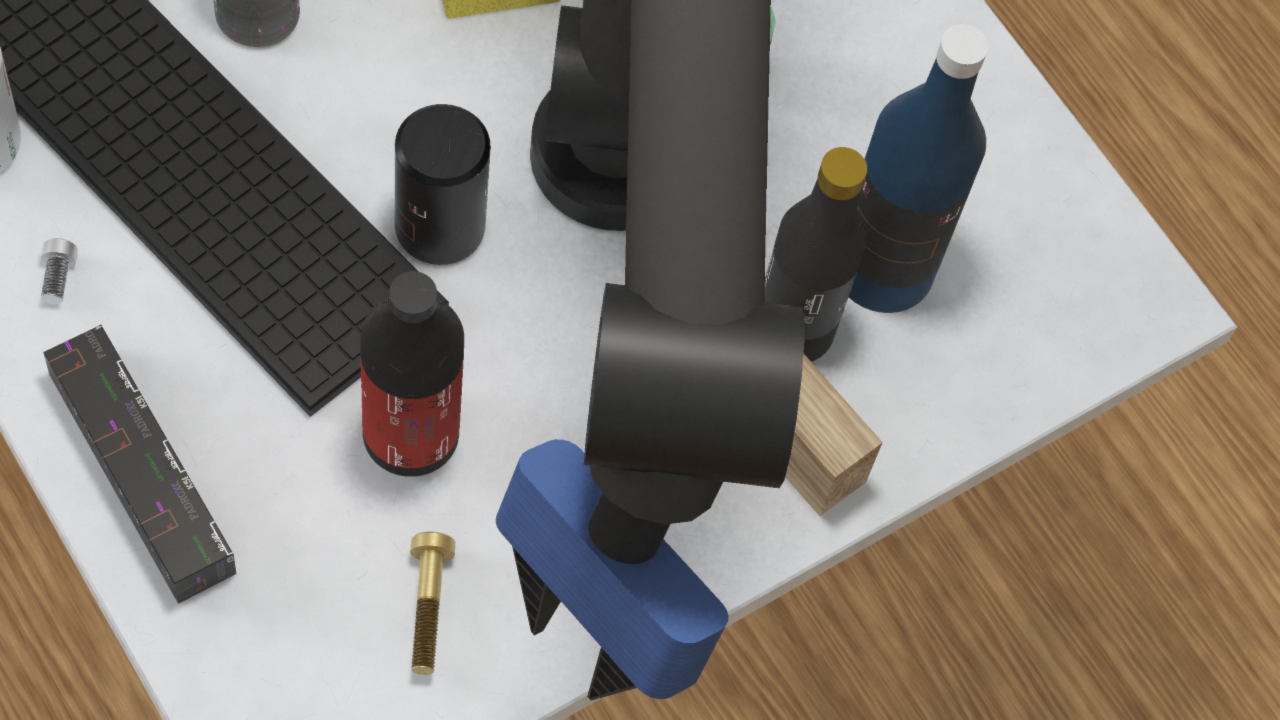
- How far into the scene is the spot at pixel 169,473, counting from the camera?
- approximately 1.74m
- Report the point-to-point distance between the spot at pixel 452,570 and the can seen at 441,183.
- approximately 0.26m
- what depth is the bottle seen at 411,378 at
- approximately 1.66m
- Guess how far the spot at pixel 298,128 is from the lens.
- approximately 1.91m
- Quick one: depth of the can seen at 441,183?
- approximately 1.77m
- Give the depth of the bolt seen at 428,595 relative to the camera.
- approximately 1.74m
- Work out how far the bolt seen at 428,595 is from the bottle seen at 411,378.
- approximately 0.16m
